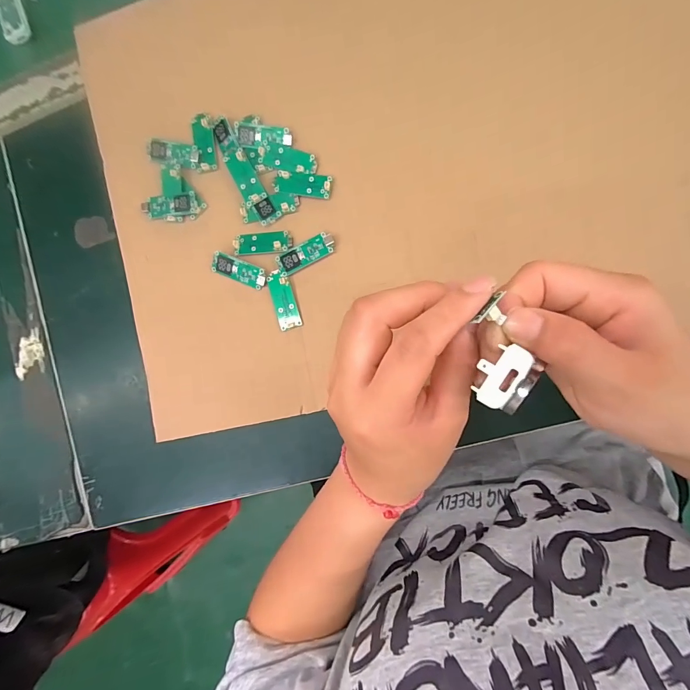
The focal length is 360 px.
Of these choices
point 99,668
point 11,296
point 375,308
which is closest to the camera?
point 375,308

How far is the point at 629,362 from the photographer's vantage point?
0.140 metres

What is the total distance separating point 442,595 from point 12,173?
524 millimetres

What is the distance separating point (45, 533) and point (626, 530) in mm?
477

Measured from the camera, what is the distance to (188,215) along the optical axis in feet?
1.058

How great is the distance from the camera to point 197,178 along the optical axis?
32.3 centimetres

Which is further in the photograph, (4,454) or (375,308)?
(4,454)

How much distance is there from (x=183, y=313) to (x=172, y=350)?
37 mm

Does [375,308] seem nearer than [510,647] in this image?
Yes

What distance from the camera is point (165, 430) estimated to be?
333mm

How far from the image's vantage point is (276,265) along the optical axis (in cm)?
31.1

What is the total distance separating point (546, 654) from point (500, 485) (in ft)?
0.460

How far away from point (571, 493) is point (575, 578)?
0.253 feet

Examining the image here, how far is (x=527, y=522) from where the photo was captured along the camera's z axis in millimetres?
242

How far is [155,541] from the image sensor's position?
0.855 m

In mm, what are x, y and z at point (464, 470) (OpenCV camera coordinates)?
(114, 119, 345)

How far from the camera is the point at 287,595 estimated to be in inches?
10.38

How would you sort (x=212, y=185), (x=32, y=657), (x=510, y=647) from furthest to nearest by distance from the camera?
(x=32, y=657) > (x=212, y=185) > (x=510, y=647)

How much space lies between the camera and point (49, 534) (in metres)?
0.346

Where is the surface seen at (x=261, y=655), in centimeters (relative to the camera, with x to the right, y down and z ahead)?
(-5.7, 21.3, 24.9)

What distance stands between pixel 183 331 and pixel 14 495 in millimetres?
234

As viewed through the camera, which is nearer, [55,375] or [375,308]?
[375,308]

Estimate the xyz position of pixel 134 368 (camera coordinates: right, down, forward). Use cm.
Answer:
(-19.5, 2.2, 33.8)
